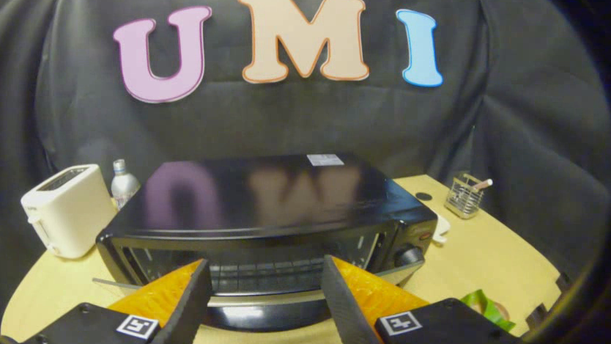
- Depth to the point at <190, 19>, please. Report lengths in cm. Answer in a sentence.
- The point at <190, 19> sits 43.8 centimetres from the camera.
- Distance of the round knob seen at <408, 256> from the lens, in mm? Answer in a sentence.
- The camera sees the round knob seen at <408, 256> at a depth of 217 millimetres.
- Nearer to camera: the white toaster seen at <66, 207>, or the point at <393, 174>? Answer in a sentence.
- Checking the white toaster seen at <66, 207> against the point at <393, 174>, the one with less depth is the white toaster seen at <66, 207>.
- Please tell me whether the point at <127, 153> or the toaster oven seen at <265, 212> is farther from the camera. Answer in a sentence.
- Given the point at <127, 153> and the toaster oven seen at <265, 212>, the farther one from the lens is the point at <127, 153>.
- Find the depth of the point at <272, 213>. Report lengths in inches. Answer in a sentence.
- From the viewpoint of this photo, the point at <272, 213> is 8.3 inches away.
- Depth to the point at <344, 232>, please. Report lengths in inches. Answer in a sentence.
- The camera sees the point at <344, 232> at a depth of 7.6 inches.
